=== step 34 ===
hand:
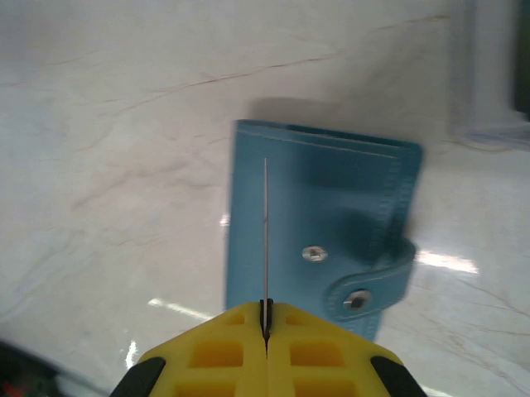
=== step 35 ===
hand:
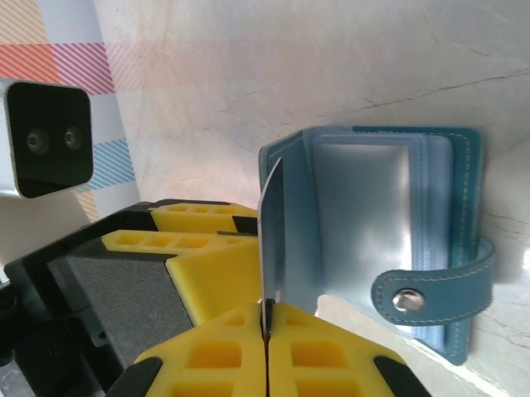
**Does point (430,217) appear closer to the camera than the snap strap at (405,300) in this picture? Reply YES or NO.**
NO

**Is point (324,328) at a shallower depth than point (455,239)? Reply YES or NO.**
YES

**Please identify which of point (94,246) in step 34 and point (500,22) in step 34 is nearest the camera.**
Point (500,22) in step 34

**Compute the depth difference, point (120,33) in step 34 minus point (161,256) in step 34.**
-4.1 centimeters

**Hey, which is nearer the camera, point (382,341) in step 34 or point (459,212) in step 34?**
Point (459,212) in step 34

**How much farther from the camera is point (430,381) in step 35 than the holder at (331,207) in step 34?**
2.8 centimeters

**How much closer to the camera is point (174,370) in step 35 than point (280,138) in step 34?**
7.5 centimeters

